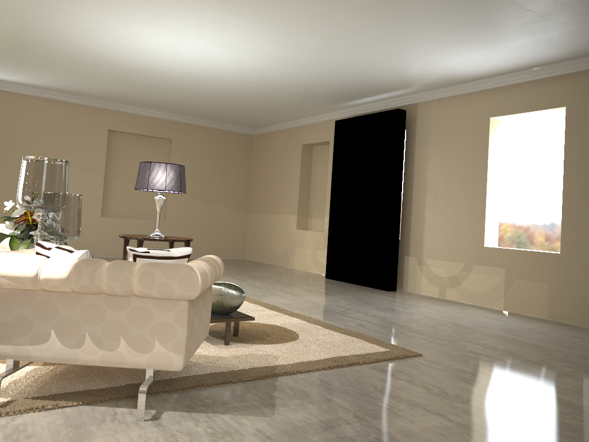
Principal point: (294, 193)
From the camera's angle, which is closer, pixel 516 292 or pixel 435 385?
pixel 435 385

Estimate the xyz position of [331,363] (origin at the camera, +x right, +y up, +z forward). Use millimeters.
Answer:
(194, -886, 2659)

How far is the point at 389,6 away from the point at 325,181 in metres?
4.24

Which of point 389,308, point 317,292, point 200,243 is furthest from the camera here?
point 200,243

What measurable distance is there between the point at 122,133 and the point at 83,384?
6.45 metres

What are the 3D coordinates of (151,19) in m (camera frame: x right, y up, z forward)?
(-1.22, 1.48, 4.35)

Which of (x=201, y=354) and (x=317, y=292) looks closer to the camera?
(x=201, y=354)

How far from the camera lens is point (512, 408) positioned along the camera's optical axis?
86.5 inches

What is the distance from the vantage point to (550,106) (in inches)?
188

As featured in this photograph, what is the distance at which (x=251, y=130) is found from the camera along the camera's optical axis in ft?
30.1

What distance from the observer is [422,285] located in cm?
583

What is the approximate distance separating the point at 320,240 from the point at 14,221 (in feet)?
15.6

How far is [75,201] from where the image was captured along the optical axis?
303 cm

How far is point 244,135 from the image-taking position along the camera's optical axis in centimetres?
913

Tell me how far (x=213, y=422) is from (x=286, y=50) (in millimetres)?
3783

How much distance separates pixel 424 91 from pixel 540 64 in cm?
144

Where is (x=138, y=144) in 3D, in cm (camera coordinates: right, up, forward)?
(-250, 80, 818)

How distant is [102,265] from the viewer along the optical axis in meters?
1.88

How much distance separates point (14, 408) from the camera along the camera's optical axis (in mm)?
1809

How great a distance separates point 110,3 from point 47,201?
6.74ft

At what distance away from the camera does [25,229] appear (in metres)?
3.37

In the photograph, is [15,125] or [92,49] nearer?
[92,49]

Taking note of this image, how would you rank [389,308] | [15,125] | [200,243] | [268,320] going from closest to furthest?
[268,320] < [389,308] < [15,125] < [200,243]
